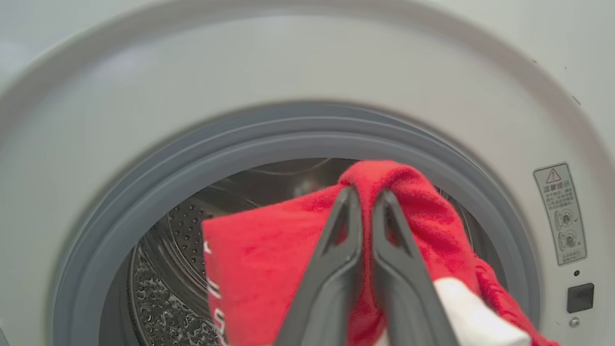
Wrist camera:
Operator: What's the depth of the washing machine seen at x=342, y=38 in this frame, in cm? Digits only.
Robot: 21.0
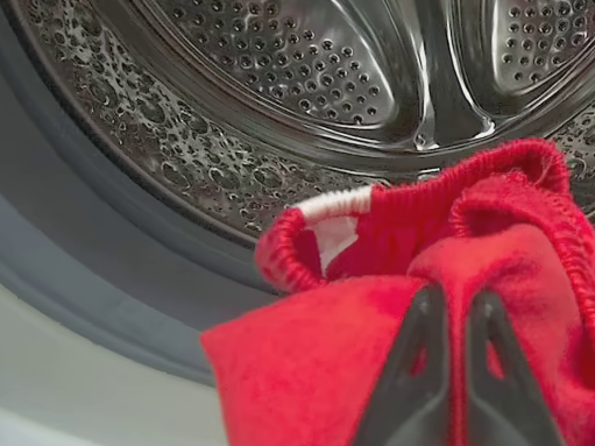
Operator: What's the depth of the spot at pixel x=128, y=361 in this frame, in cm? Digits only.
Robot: 27.0
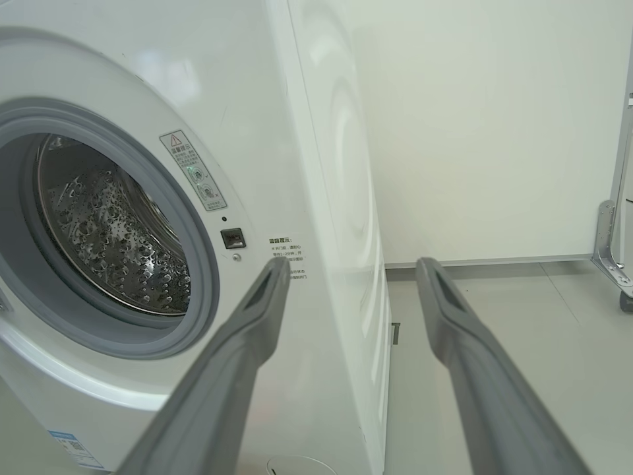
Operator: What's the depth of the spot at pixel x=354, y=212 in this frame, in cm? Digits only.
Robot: 47.0
